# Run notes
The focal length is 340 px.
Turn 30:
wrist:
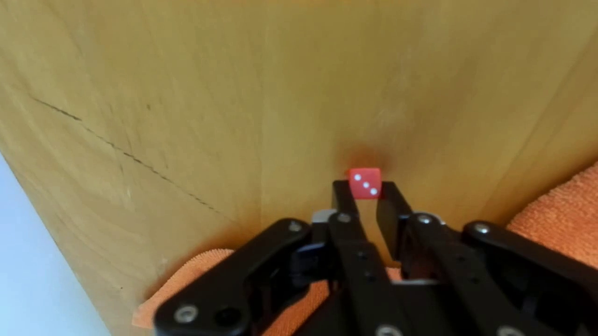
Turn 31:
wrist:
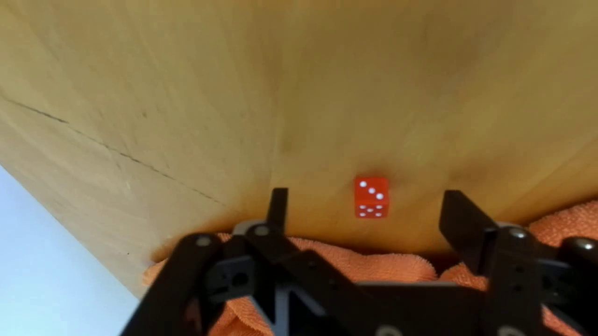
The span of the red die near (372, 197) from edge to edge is 0.017 meters.
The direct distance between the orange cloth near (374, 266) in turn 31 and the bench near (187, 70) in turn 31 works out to 0.163 meters.
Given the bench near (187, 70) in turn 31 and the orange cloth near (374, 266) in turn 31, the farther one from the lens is the orange cloth.
